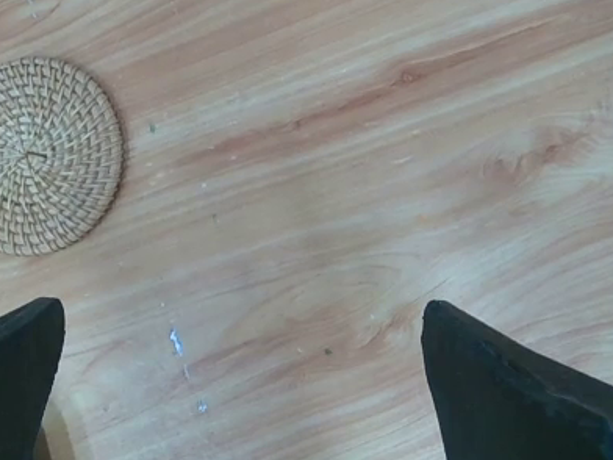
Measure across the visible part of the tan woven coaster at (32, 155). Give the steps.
Real span ≈ 9.9 cm
Edge pixels: (32, 58), (32, 254)
Span in pixels = 254 - 58 = 196 px
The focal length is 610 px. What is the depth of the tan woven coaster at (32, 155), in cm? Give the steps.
Depth = focal length × real span / span in pixels = 610 × 9.9 / 196 = 30.8 cm
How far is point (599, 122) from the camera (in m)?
0.265
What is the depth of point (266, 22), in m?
0.290
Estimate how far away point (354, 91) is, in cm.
28.2
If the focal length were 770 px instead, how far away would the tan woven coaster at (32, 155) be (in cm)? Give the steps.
Depth = focal length × real span / span in pixels = 770 × 9.9 / 196 = 38.9 cm
